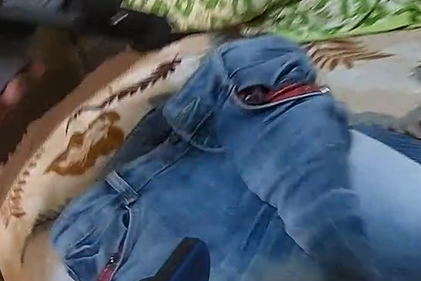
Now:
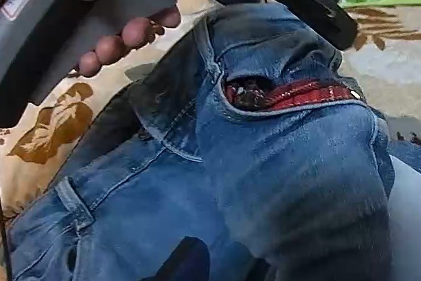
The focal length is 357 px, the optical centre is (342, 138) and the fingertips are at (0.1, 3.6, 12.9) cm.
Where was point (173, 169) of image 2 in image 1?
[199, 159]
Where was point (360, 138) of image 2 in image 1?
[334, 118]
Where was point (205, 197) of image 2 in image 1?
[225, 173]
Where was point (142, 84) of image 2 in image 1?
[171, 102]
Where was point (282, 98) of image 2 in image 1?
[278, 94]
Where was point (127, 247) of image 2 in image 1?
[169, 211]
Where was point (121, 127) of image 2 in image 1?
[153, 137]
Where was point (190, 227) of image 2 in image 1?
[215, 197]
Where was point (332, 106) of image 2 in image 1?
[313, 96]
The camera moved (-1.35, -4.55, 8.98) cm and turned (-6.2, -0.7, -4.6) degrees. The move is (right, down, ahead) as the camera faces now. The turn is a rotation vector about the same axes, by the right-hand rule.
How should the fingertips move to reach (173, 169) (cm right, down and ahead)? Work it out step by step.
Same point in image 1: (199, 159)
Lens distortion: noticeable, but triangulation still works here
Corrected for the turn = (199, 159) rotated by (6.2, 0.7, 4.6) degrees = (204, 109)
Parallax in y = 109 - 169 = -60 px
Pixels from centre = 109 - 138 = -29 px
Depth = (focal length × move down - pixels from centre × move ahead) / parallax = (357 × (-4.55) - (-29) × 8.98) / (-60) = (-1624.35 - (-260.42)) / (-60) = -1363.93 / (-60) = 22.7 cm
Right of the camera ≈ -11.7 cm
Down from the camera ≈ 2.2 cm
From the fingertips = (right, down, depth) - fingertips = (-11.7, 2.2, 22.7) - (0.1, 3.6, 12.9) = (-11.8, -1.4, 9.8) cm
Between the fingers? no
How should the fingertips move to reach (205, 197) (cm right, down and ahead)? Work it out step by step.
Same point in image 1: (225, 173)
Lens distortion: noticeable, but triangulation still works here
Corrected for the turn = (225, 173) rotated by (6.2, 0.7, 4.6) degrees = (229, 125)
Parallax in y = 125 - 197 = -72 px
Pixels from centre = 125 - 138 = -13 px
Depth = (focal length × move down - pixels from centre × move ahead) / parallax = (357 × (-4.55) - (-13) × 8.98) / (-72) = (-1624.35 - (-116.74)) / (-72) = -1507.61 / (-72) = 20.9 cm
Right of the camera ≈ -8.6 cm
Down from the camera ≈ 3.7 cm
From the fingertips = (right, down, depth) - fingertips = (-8.6, 3.7, 20.9) - (0.1, 3.6, 12.9) = (-8.7, 0.1, 8.0) cm
Between the fingers? no
